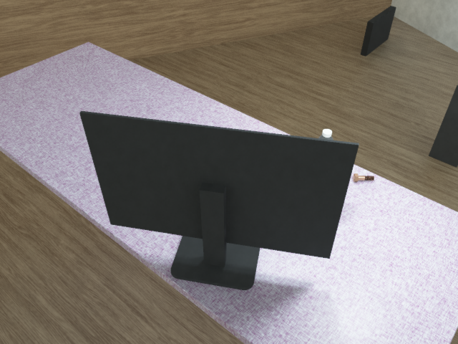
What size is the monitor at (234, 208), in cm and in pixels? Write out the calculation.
True size ≈ 57.3 cm
Edges: (102, 193), (338, 221)
Apparent size = sqrt((338 - 102)^2 + (221 - 193)^2) = 238 px
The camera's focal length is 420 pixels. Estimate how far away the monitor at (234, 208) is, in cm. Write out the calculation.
Distance from the camera = focal length * true size / apparent size = 420 * 57.3 / 238 = 101.1 cm
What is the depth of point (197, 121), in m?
1.621
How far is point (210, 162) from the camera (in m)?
0.916
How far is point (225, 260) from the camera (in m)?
1.120
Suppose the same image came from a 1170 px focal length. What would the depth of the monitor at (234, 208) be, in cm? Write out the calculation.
Distance from the camera = focal length * true size / apparent size = 1170 * 57.3 / 238 = 281.7 cm
